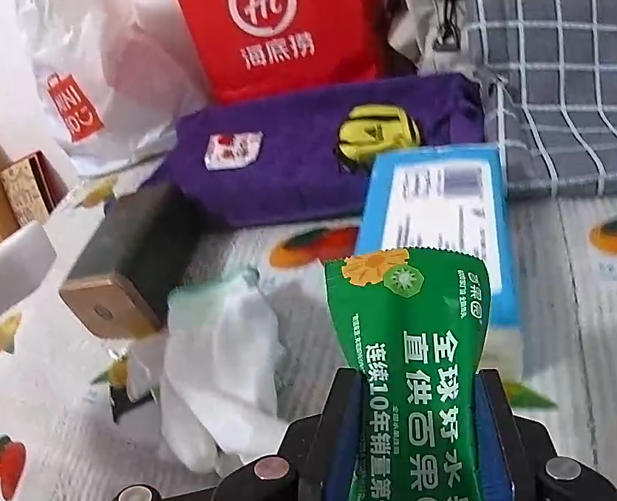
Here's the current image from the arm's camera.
> I'm wondering how far the grey checked cushion near (593,46) is from the point at (156,251). Answer in a sentence.
The grey checked cushion near (593,46) lies at a distance from the point at (156,251) of about 440 millimeters.
> I'm wondering how far the green wet-wipe packet near (423,429) is from the blue tissue pack near (445,215). Answer in a sentence.
The green wet-wipe packet near (423,429) lies at a distance from the blue tissue pack near (445,215) of about 170 millimeters.
> I'm wondering how far the point at (360,20) is from the point at (551,402). Answer in a sentence.
The point at (360,20) lies at a distance from the point at (551,402) of about 440 millimeters.
> I'm wondering how far the point at (211,37) is from the point at (536,350). Answer in a sentence.
The point at (211,37) lies at a distance from the point at (536,350) of about 513 millimeters.
> I'm wondering how far the point at (315,233) is from the point at (364,458). Answer in a sentence.
The point at (315,233) lies at a distance from the point at (364,458) of about 280 millimeters.
